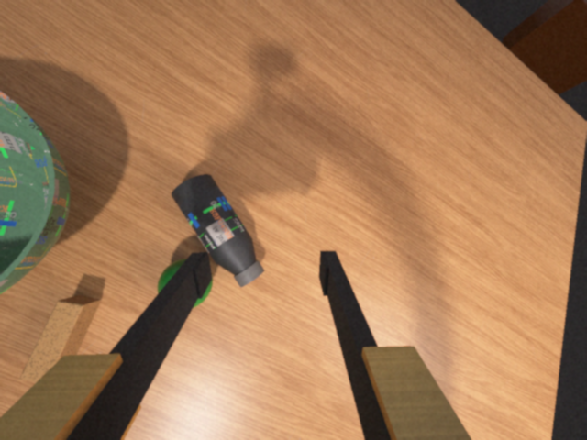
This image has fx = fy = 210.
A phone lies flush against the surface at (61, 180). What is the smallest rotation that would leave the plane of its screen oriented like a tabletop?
77°
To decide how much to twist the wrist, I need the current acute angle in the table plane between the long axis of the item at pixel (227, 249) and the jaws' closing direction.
56°
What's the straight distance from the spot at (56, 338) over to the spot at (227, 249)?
148 millimeters
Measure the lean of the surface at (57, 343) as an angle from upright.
90°
